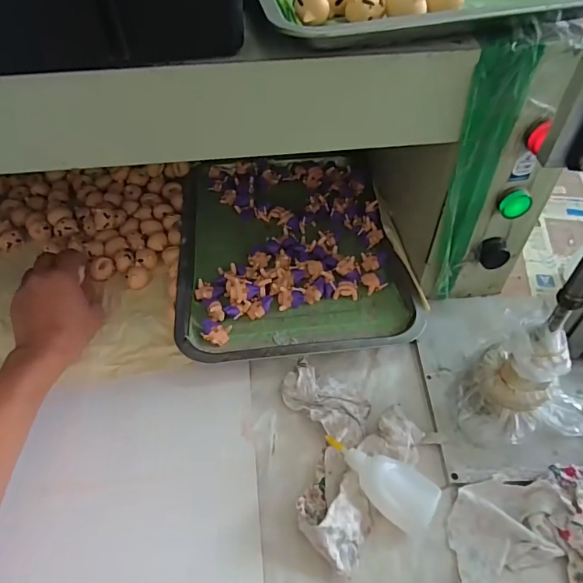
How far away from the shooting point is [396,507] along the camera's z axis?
1.173ft

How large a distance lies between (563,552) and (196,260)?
0.45 m

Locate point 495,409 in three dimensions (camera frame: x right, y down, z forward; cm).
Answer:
(18.5, 10.7, 40.5)

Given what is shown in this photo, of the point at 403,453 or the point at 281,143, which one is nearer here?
the point at 403,453

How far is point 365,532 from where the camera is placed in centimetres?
36.5

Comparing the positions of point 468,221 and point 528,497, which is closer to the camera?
point 528,497

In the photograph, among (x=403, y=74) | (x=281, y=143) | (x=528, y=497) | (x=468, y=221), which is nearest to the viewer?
(x=528, y=497)

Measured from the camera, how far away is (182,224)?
0.57 m

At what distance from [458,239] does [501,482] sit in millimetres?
224

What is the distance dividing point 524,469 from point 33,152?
618 mm

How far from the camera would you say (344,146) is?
2.158 feet

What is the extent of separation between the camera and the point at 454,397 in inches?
16.81

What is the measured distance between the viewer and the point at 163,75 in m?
0.58

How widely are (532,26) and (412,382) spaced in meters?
0.32

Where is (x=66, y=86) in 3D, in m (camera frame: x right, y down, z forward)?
(-0.267, -0.243, 0.530)

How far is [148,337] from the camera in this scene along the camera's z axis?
19.42 inches

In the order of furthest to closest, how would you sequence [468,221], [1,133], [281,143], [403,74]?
1. [281,143]
2. [403,74]
3. [1,133]
4. [468,221]

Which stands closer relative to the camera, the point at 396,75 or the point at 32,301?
the point at 32,301

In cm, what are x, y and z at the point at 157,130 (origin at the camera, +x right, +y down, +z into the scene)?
(-18.5, -22.3, 61.7)

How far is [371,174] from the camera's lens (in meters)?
0.63

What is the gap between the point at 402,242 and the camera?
53.3cm

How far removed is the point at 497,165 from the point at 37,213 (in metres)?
0.55

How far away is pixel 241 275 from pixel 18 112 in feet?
1.01
